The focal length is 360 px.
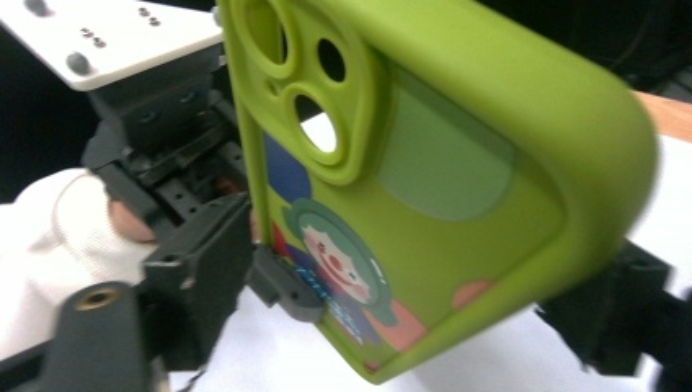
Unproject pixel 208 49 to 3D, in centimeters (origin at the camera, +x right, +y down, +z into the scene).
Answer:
(-5.6, -5.9, 14.3)

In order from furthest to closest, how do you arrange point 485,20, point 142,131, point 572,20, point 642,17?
point 572,20
point 642,17
point 142,131
point 485,20

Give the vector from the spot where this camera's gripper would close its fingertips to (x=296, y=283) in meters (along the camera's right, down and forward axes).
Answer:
(-0.026, 0.024, 0.012)

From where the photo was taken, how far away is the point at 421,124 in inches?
1.72

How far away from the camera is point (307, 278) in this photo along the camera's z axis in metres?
0.125

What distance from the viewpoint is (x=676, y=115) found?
1.265 feet

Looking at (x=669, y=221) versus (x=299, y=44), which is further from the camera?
(x=669, y=221)

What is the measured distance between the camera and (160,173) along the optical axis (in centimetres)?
16.1

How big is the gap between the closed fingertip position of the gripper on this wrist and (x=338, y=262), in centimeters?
2.9

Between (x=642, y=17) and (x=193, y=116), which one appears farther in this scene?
(x=642, y=17)

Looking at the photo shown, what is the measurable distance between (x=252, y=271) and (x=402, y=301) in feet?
0.260

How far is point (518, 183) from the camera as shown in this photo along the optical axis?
3.9cm

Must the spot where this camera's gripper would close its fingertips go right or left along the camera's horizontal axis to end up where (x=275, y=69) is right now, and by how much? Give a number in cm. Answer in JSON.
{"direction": "left", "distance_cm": 2.0}

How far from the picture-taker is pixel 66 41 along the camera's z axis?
107 millimetres

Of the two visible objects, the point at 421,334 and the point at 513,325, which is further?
the point at 513,325

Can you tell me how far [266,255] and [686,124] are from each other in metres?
0.465

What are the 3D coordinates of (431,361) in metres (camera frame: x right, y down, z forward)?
(0.060, 0.115, 0.244)

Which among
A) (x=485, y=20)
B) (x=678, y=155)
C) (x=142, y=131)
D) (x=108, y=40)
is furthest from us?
(x=678, y=155)

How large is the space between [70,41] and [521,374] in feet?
0.917

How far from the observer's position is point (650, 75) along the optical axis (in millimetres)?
1329

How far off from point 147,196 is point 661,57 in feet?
5.844

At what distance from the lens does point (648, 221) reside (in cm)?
27.9

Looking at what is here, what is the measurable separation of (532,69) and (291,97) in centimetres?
3.9

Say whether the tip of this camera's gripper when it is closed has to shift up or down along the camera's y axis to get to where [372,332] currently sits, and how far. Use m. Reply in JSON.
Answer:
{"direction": "down", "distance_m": 0.032}

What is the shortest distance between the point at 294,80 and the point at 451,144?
29mm

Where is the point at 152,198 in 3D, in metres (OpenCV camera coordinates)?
(-0.089, 0.002, 0.163)

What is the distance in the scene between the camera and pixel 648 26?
1201mm
